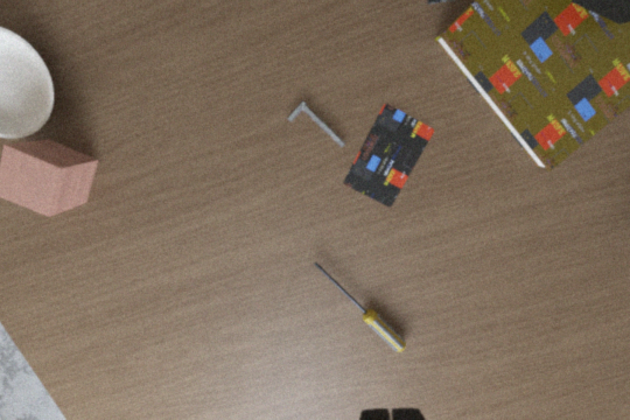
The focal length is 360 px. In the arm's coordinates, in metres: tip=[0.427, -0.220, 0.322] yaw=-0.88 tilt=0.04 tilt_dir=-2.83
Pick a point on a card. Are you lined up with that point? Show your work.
Card: pixel (387, 155)
Going straight down, the gripper lands at: (358, 178)
Offset right in the image ~ 0.028 m
Offset up in the image ~ 0.022 m
Image right, in the arm's axes = (cos(yaw), sin(yaw)) = (cos(-0.88), sin(-0.88)) = (0.637, -0.771)
Image up, in the arm's axes = (-sin(yaw), cos(yaw)) = (0.771, 0.637)
Move = offset right * image right + offset up * image up = 0.028 * (0.637, -0.771) + 0.022 * (0.771, 0.637) = (0.035, -0.008) m
Target = tip + move = (0.427, -0.220) + (0.035, -0.008) = (0.462, -0.228) m
Distance to move = sqrt(0.035**2 + (-0.008)**2) = 0.036 m
Lined up (within 0.02 m)? 0.036 >= 0.02, so no
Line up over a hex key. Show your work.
Hex key: pixel (316, 120)
Going straight down, the gripper lands at: (358, 178)
Offset right in the image ~ -0.038 m
Offset up in the image ~ 0.056 m
Image right, in the arm's axes = (cos(yaw), sin(yaw)) = (cos(-0.88), sin(-0.88)) = (0.637, -0.771)
Image up, in the arm's axes = (-sin(yaw), cos(yaw)) = (0.771, 0.637)
Move = offset right * image right + offset up * image up = -0.038 * (0.637, -0.771) + 0.056 * (0.771, 0.637) = (0.019, 0.065) m
Target = tip + move = (0.427, -0.220) + (0.019, 0.065) = (0.446, -0.155) m
Distance to move = sqrt(0.019**2 + 0.065**2) = 0.068 m
Lined up before the move (within 0.02 m)? 0.068 >= 0.02, so no
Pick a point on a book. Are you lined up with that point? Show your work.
Book: pixel (568, 64)
Going straight down, the gripper lands at: (358, 178)
Offset right in the image ~ 0.178 m
Offset up in the image ~ 0.099 m
Image right, in the arm's axes = (cos(yaw), sin(yaw)) = (cos(-0.88), sin(-0.88)) = (0.637, -0.771)
Image up, in the arm's axes = (-sin(yaw), cos(yaw)) = (0.771, 0.637)
Move = offset right * image right + offset up * image up = 0.178 * (0.637, -0.771) + 0.099 * (0.771, 0.637) = (0.190, -0.074) m
Target = tip + move = (0.427, -0.220) + (0.190, -0.074) = (0.617, -0.294) m
Distance to move = sqrt(0.190**2 + (-0.074)**2) = 0.204 m
Lined up (within 0.02 m)? 0.204 >= 0.02, so no
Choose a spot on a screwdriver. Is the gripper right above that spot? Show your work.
Screwdriver: pixel (373, 320)
Going straight down, the gripper lands at: (358, 178)
Offset right in the image ~ 0.015 m
Offset up in the image ~ -0.148 m
Image right, in the arm's axes = (cos(yaw), sin(yaw)) = (cos(-0.88), sin(-0.88)) = (0.637, -0.771)
Image up, in the arm's axes = (-sin(yaw), cos(yaw)) = (0.771, 0.637)
Move = offset right * image right + offset up * image up = 0.015 * (0.637, -0.771) + (-0.148) * (0.771, 0.637) = (-0.105, -0.106) m
Target = tip + move = (0.427, -0.220) + (-0.105, -0.106) = (0.322, -0.326) m
Distance to move = sqrt((-0.105)**2 + (-0.106)**2) = 0.149 m
Lined up (within 0.02 m)? 0.149 >= 0.02, so no
